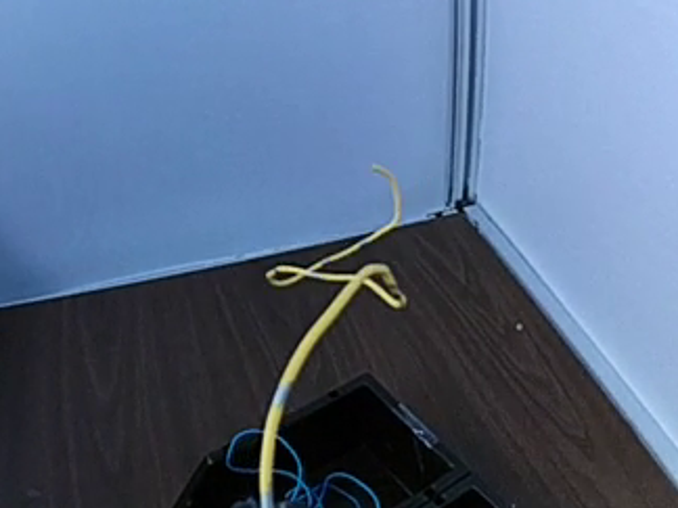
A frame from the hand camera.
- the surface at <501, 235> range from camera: 81.6 cm
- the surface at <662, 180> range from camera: 53.3 cm
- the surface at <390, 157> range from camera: 84.7 cm
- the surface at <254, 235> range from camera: 84.7 cm
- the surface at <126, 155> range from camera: 73.3 cm
